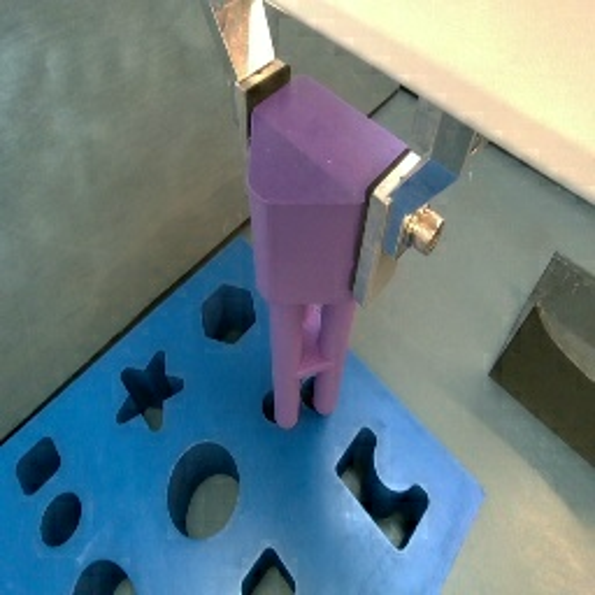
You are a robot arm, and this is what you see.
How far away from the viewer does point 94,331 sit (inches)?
Around 11.9 inches
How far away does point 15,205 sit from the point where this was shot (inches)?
Around 10.7 inches
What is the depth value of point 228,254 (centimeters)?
Around 29.8 centimeters
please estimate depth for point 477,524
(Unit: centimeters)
Around 24.8 centimeters
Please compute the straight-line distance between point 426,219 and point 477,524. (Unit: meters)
Around 0.212 meters
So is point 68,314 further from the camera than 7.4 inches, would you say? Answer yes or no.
Yes
